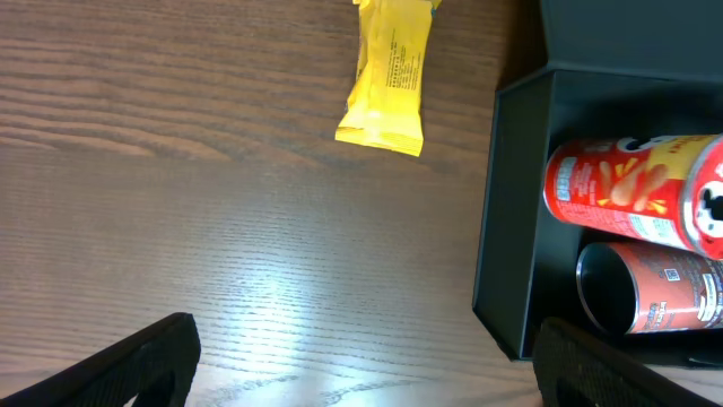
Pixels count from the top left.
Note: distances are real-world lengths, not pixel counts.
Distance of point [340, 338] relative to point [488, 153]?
19.7 centimetres
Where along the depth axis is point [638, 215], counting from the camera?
21.3 centimetres
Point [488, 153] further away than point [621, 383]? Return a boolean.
True
